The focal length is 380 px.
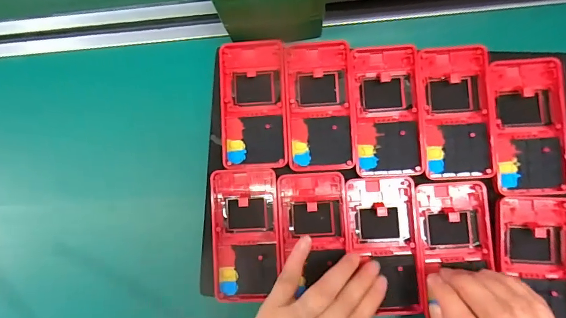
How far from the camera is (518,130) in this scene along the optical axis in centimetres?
36.1

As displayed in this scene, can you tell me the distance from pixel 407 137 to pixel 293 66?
12.9 cm

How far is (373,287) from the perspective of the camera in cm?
32.1

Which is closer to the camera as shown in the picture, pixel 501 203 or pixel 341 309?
pixel 341 309

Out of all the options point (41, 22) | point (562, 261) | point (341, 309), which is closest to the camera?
point (341, 309)

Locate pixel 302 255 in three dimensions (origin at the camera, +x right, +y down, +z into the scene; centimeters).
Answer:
(1.6, 7.8, 30.4)

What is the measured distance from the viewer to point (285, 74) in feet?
1.207

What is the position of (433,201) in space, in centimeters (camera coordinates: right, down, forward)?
(13.9, 3.9, 35.3)

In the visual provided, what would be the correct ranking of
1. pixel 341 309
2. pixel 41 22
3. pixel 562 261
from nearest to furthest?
pixel 341 309 < pixel 562 261 < pixel 41 22

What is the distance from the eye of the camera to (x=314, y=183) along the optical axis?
0.357 m

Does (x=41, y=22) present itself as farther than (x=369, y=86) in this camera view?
Yes

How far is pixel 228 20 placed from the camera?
33.3 cm

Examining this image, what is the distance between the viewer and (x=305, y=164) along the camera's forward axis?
35.9 centimetres

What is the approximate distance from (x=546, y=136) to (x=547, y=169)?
31 mm

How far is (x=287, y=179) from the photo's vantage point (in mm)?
356

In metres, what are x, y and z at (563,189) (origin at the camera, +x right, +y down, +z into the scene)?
(0.249, 0.027, 0.345)

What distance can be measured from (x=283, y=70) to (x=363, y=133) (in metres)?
0.097

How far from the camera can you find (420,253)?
0.340 metres

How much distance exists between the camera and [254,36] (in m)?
0.367

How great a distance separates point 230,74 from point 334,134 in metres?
0.117

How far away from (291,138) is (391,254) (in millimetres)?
143

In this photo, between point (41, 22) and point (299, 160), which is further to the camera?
point (41, 22)

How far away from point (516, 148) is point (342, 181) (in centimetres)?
16.1
